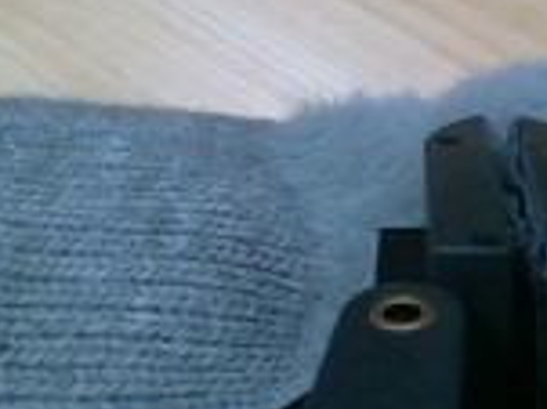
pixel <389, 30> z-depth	23.3 cm
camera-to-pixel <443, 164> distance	10.5 cm
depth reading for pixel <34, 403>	11.6 cm
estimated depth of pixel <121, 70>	23.9 cm
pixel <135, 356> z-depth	12.5 cm
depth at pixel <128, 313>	13.1 cm
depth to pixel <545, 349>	7.9 cm
